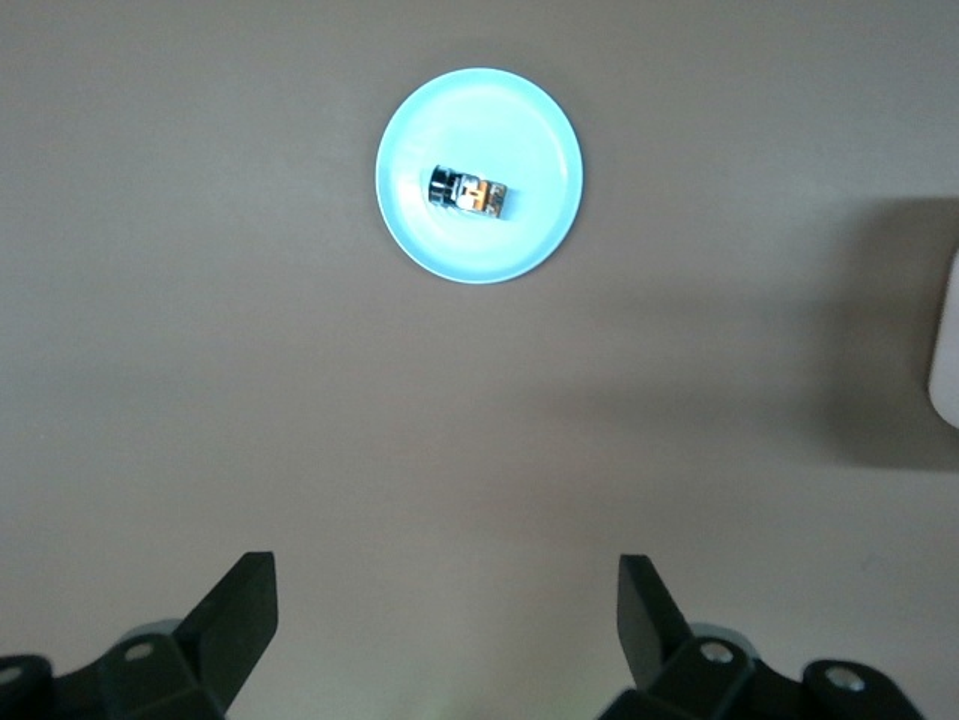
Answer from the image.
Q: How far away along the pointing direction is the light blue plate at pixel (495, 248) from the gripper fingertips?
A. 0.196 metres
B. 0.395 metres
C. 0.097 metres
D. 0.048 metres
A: B.
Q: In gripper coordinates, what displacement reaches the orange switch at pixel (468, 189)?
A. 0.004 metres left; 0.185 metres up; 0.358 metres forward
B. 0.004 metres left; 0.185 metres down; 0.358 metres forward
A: A.
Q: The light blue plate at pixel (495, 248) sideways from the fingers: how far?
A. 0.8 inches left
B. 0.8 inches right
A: B.
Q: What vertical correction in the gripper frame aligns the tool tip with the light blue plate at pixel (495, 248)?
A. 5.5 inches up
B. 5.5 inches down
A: A.
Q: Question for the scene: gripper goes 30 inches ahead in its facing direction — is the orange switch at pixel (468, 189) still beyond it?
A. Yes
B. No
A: B.
